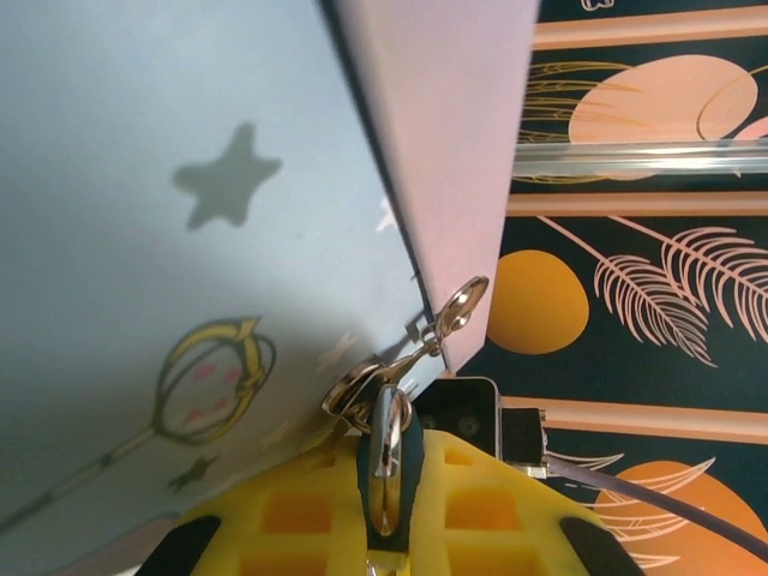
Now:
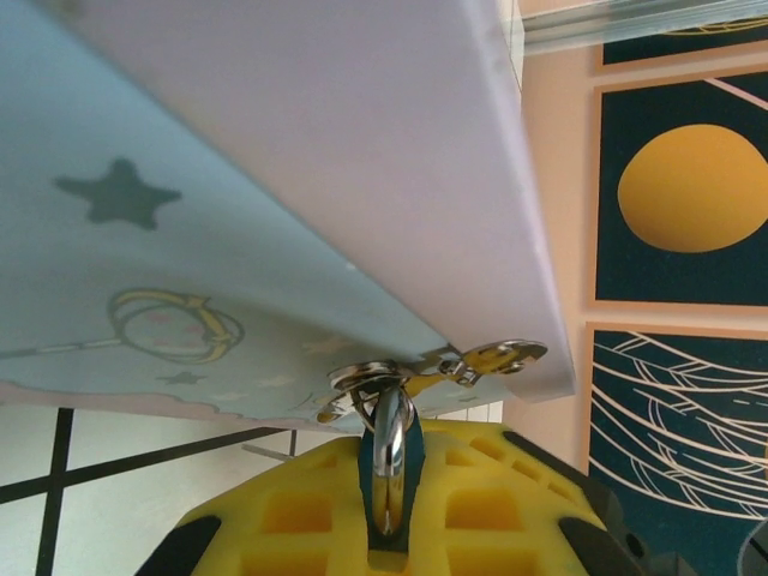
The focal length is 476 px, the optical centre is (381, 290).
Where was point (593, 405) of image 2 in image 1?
hidden
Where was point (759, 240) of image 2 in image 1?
[579, 346]
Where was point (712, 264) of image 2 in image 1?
[546, 364]
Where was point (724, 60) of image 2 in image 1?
[549, 203]
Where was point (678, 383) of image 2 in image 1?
hidden
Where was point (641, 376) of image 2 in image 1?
hidden
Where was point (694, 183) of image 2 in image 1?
[531, 296]
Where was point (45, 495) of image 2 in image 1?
out of view
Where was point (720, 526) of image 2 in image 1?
out of view
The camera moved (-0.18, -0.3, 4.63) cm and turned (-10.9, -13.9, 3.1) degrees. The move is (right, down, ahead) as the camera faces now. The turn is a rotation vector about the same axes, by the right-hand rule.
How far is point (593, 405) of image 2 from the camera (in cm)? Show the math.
Same point in image 1: hidden, so can't triangulate
Depth by eye ~ 64.9 cm
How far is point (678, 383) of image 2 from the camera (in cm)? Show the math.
Same point in image 1: hidden, so can't triangulate
Depth by eye ~ 61.3 cm
